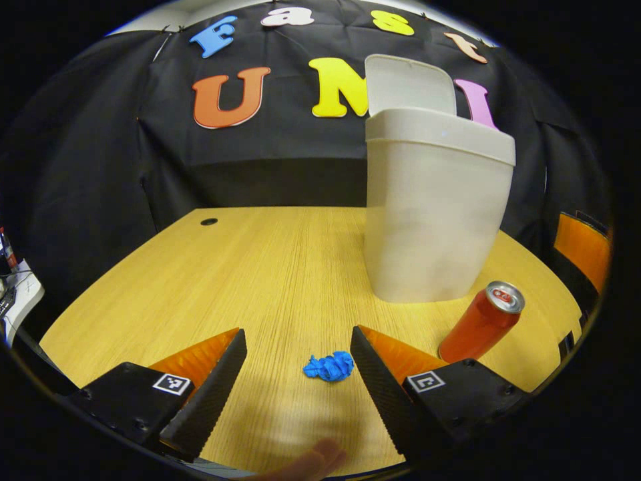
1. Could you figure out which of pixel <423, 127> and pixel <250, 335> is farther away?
pixel <250, 335>
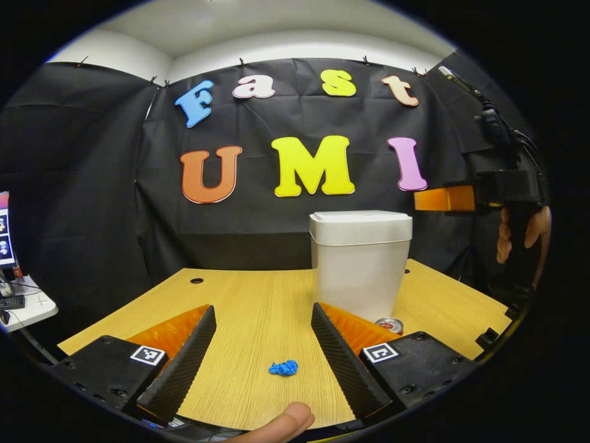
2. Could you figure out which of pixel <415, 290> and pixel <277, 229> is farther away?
pixel <277, 229>
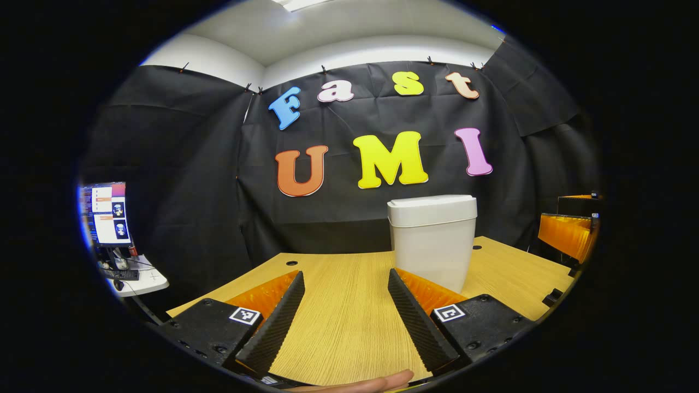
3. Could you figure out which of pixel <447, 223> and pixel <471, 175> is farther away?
pixel <471, 175>
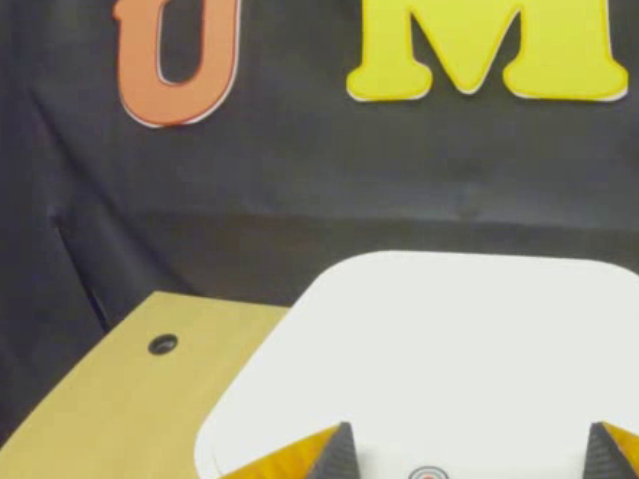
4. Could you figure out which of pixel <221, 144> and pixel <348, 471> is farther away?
pixel <221, 144>
